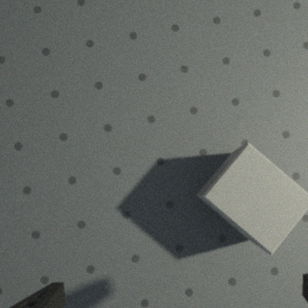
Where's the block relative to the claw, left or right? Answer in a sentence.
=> Relative to my fingers, the block is on my right.
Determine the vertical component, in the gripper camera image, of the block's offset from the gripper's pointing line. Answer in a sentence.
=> In gripper coordinates, the vertical delta from the gripper's pointing axis to the block is 0.031 meters up.
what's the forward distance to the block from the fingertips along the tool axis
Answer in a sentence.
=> For the fingertips to be even with the block, the arm must advance 0.047 meters.
